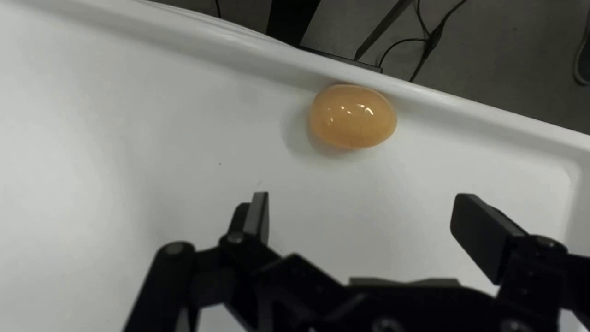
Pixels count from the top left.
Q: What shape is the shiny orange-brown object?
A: Oval
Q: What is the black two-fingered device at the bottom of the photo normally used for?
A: Gripping and picking up objects
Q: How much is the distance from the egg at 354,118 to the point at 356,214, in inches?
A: 3.4 inches.
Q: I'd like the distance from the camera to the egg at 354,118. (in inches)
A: 9.6 inches.
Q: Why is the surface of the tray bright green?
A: It isn't green; the tray is white.
